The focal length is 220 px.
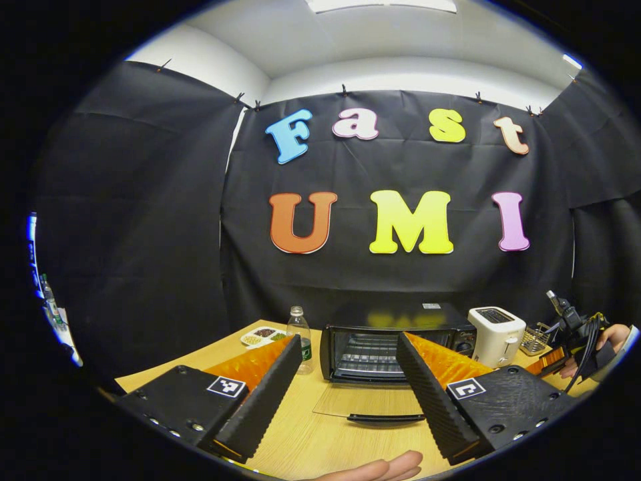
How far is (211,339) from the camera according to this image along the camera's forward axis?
808mm

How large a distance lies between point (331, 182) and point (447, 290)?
69.6cm

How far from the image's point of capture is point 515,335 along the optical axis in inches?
11.08

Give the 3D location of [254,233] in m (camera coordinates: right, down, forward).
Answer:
(-0.302, -0.036, 0.933)

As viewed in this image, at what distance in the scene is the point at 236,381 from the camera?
0.222 feet

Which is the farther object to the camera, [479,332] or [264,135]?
[264,135]

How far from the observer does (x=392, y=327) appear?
361mm

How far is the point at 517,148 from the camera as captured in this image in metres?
0.59

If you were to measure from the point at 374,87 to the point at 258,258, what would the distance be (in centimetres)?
121.4

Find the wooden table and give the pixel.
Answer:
[330, 441]

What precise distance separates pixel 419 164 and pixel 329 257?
59.3 centimetres

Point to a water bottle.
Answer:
(305,350)

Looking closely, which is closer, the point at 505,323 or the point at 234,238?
the point at 505,323

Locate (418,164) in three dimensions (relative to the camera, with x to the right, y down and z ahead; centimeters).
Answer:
(40.4, -37.4, 78.8)

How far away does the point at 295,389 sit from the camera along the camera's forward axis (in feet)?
1.23

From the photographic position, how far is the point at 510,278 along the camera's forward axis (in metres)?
0.59

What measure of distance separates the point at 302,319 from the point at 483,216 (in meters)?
0.79

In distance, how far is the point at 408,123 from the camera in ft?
2.62

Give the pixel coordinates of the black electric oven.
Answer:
[390, 347]

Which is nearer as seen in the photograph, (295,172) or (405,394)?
(405,394)
